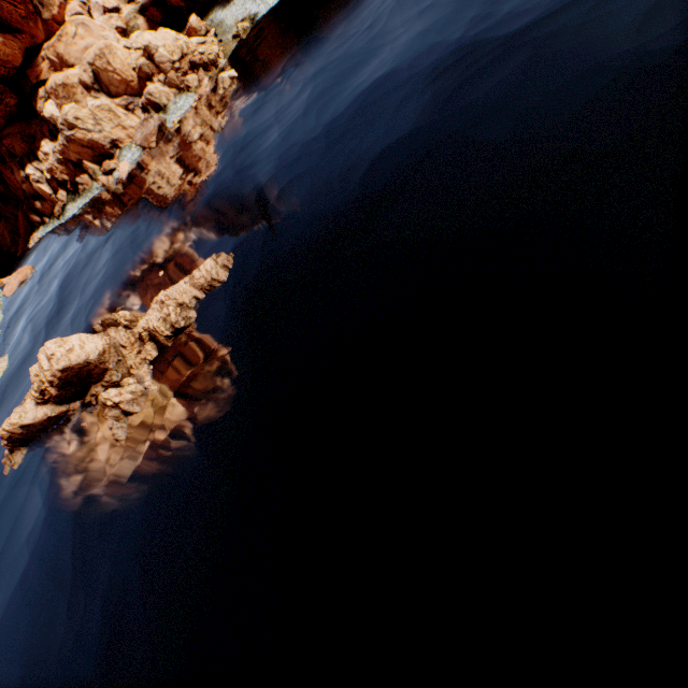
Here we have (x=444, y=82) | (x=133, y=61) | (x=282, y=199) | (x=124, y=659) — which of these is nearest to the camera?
(x=124, y=659)

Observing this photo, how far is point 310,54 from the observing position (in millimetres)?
24719

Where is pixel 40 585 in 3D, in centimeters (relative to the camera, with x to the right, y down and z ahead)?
(-1145, 910, 1297)

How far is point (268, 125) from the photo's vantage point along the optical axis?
22672 millimetres

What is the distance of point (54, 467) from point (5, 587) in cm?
474

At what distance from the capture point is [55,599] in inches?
479

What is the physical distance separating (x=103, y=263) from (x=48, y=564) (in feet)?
72.8

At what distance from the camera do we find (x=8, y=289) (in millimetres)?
42250

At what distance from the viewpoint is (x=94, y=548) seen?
12.3 m

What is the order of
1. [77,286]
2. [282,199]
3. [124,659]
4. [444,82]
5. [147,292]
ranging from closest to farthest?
[124,659]
[444,82]
[282,199]
[147,292]
[77,286]

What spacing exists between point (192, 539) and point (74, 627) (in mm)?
5435

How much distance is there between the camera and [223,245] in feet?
59.0

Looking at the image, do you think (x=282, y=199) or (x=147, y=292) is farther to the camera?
(x=147, y=292)

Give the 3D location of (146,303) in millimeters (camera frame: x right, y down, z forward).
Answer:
(-11227, -2294, 19578)

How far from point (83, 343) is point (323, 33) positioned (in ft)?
87.8

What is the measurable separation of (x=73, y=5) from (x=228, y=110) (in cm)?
4828

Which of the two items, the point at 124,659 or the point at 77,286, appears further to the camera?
the point at 77,286

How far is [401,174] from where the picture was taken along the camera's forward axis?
12.9 meters

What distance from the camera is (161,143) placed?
3672 cm

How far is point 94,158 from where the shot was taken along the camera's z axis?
42.2 m

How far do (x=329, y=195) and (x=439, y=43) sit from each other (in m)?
9.01

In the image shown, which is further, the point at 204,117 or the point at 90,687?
the point at 204,117

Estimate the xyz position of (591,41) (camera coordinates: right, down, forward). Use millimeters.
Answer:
(7907, -9656, 10977)
